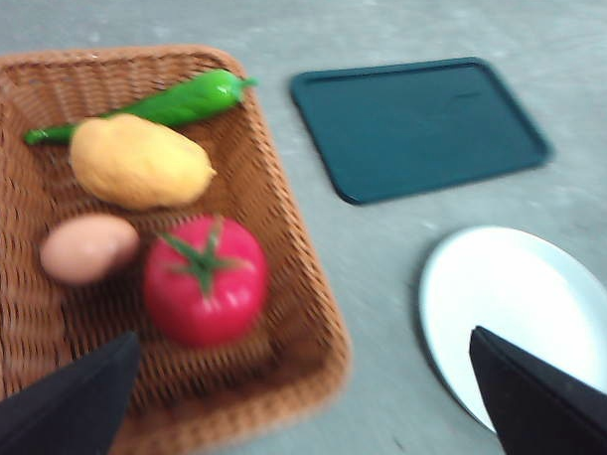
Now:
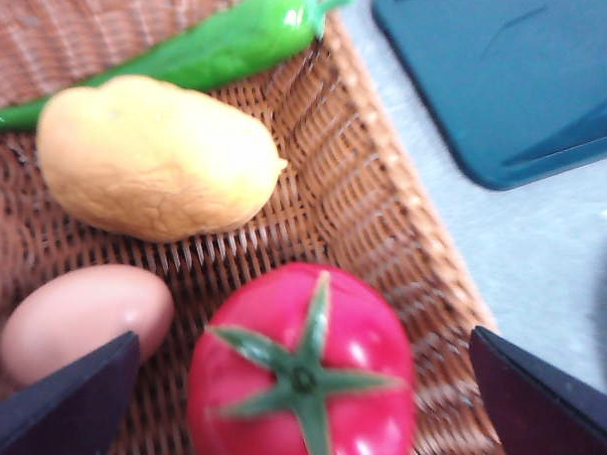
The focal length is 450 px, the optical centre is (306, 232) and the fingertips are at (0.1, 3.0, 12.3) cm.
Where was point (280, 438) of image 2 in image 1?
[189, 287]
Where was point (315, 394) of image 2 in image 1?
[208, 270]
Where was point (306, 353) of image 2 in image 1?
[205, 252]
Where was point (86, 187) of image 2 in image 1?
[98, 171]
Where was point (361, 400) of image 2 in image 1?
[231, 275]
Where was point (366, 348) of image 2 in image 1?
[238, 254]
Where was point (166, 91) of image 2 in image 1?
[147, 124]
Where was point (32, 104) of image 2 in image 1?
[64, 128]
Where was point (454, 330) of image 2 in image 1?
[297, 262]
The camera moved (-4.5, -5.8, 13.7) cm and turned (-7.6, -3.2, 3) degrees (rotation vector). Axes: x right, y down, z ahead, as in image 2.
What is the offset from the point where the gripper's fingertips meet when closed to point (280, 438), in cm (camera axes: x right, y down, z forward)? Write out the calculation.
Same point in image 1: (189, 287)
Lens distortion: small
With the camera's turn undone = (189, 287) rotated by (7.6, 3.2, -3) degrees = (218, 232)
Disparity in y = 232 − 438 = -206 px
Pixels from centre = 232 − 232 = 0 px
Depth = (focal length × move down − pixels from centre × move ahead) / disparity = (450 × (-5.8) − 0 × 13.7) / (-206) = (-2610 − 0) / (-206) = -2610 / (-206) = 12.7 cm
Right of the camera = (x − centre x) × depth / focal length = (280 − 306) × 12.7 / 450 = -0.7 cm
Down from the camera = (y − centre y) × depth / focal length = (438 − 232) × 12.7 / 450 = 5.8 cm
Offset = (right, down, depth) − fingertips = (-0.7, 5.8, 12.7) − (0.1, 3.0, 12.3) = (-0.8, 2.8, 0.4) cm
Would closing now pinch that exact spot? no
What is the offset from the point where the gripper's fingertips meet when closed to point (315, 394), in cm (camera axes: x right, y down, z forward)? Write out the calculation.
Same point in image 1: (208, 270)
Lens distortion: small
With the camera's turn undone = (208, 270) rotated by (7.6, 3.2, -3) degrees = (235, 214)
Disparity in y = 214 − 394 = -180 px
Pixels from centre = 214 − 232 = -18 px
Depth = (focal length × move down − pixels from centre × move ahead) / disparity = (450 × (-5.8) − (-18) × 13.7) / (-180) = (-2610 − (-246.6)) / (-180) = -2363.4 / (-180) = 13.1 cm
Right of the camera = (x − centre x) × depth / focal length = (315 − 306) × 13.1 / 450 = 0.3 cm
Down from the camera = (y − centre y) × depth / focal length = (394 − 232) × 13.1 / 450 = 4.7 cm
Offset = (right, down, depth) − fingertips = (0.3, 4.7, 13.1) − (0.1, 3.0, 12.3) = (0.2, 1.7, 0.8) cm
Would closing now pinch that exact spot? no
